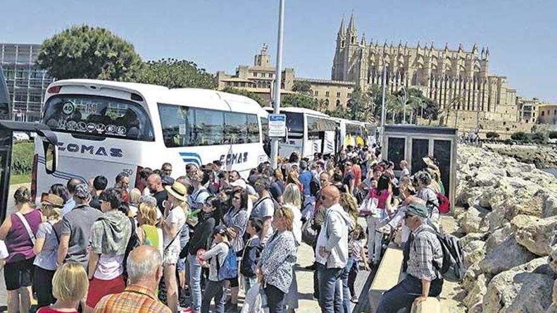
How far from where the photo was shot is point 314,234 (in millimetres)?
9688

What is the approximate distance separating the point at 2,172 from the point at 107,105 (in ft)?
15.9

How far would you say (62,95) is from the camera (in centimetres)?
1211

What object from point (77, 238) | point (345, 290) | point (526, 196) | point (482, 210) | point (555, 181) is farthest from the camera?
point (555, 181)

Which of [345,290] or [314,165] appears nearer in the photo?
[345,290]

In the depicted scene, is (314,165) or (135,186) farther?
(314,165)

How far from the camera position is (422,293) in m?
5.90

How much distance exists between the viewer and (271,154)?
57.9ft

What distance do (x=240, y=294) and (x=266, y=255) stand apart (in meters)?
2.71

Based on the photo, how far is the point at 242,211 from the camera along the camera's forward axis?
7.85 meters

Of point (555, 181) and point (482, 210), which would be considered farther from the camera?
point (555, 181)

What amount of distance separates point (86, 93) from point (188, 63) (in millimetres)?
60755

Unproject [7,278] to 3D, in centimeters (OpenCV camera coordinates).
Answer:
(-295, 133, 660)

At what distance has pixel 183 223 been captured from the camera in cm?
705

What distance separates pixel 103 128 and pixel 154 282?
8.55 meters

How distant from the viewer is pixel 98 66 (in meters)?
47.4

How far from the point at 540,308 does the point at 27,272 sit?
18.3ft

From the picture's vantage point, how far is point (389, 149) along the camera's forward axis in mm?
17312

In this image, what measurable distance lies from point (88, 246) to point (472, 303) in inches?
210

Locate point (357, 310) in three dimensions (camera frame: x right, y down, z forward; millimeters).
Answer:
(1117, 2171, 8523)

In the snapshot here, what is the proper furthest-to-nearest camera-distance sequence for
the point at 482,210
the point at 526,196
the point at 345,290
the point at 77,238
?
the point at 482,210 → the point at 526,196 → the point at 345,290 → the point at 77,238

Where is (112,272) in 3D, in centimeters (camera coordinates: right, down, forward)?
(-165, 116, 604)

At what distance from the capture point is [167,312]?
3.61 metres
